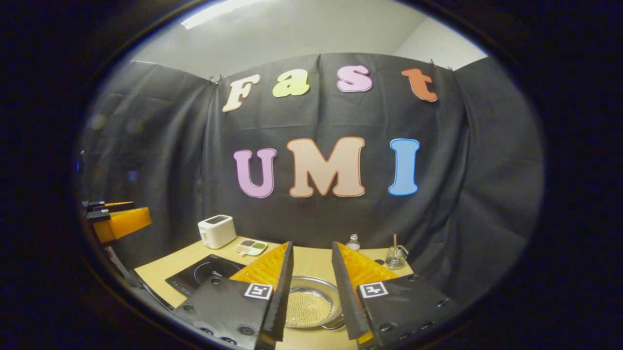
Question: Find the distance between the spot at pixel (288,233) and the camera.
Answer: 0.83 metres

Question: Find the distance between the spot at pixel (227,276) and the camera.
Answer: 0.39 metres

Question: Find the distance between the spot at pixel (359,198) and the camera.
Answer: 0.74 metres

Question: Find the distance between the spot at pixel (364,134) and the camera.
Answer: 0.71 metres

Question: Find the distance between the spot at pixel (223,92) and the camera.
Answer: 0.94 metres

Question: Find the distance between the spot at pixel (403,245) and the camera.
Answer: 0.72 metres

